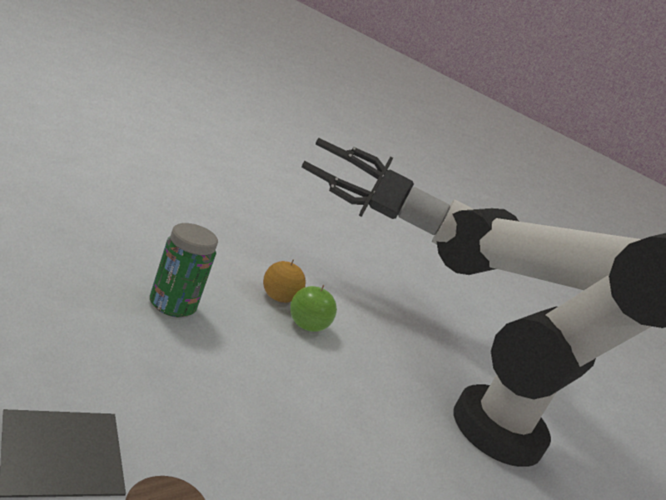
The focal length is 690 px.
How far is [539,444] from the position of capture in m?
0.925

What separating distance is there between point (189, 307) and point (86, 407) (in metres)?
0.232

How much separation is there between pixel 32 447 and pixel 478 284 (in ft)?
3.311

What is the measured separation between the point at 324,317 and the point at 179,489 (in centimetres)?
53.8

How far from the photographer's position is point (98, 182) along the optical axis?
1.213m

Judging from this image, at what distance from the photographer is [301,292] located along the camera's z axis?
3.322 ft

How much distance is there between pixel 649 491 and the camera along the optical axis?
0.993m

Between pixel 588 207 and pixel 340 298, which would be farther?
pixel 588 207

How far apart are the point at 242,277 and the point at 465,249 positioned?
35.7cm

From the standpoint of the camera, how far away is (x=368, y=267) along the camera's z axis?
1.326 m

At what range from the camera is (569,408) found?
112.3 centimetres

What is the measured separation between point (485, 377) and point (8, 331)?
70.3 centimetres

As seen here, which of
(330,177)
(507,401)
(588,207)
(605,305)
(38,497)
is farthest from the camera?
(588,207)

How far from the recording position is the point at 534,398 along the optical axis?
2.877ft

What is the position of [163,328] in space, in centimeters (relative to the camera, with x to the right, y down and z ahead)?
(-22.0, 10.2, 90.0)

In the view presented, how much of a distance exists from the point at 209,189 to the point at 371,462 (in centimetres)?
72.5

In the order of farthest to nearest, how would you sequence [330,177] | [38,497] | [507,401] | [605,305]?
[330,177], [507,401], [605,305], [38,497]

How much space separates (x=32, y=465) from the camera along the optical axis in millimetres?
631

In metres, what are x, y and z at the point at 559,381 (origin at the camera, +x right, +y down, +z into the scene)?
(0.280, 0.162, 0.854)

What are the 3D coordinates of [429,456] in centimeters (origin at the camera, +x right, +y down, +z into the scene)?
(12.1, 26.0, 87.1)

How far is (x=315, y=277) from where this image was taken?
1198mm

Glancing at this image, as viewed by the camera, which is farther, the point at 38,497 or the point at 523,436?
the point at 523,436

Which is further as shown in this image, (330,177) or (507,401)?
(330,177)
